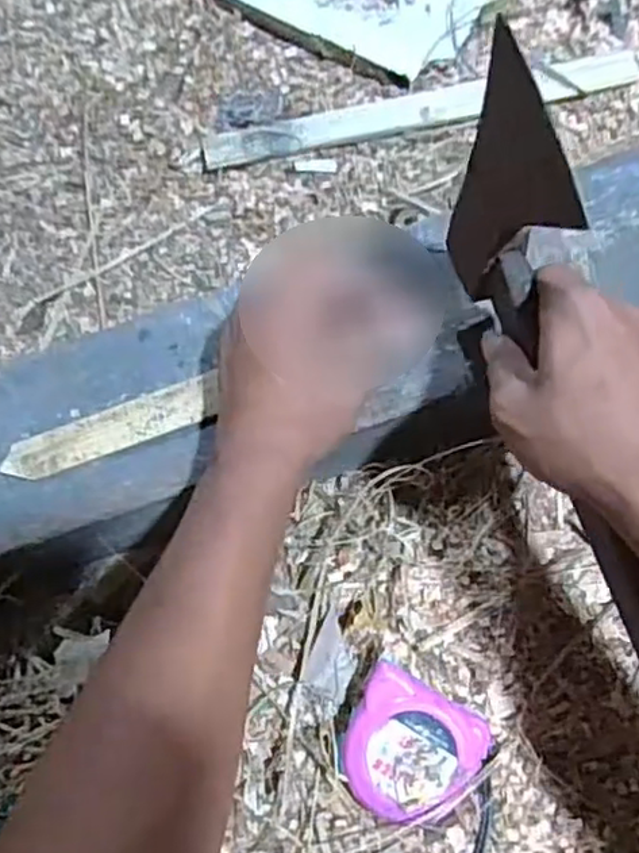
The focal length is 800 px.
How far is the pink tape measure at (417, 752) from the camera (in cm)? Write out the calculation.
Edge pixels: (353, 710), (477, 783)
Physical size: about 8.2 cm
Size in the image = sqrt((477 - 353)^2 + (783 - 710)^2) = 144 px
Depth = focal length * physical size / size in the image = 800 * 8.2 / 144 = 45.6 cm
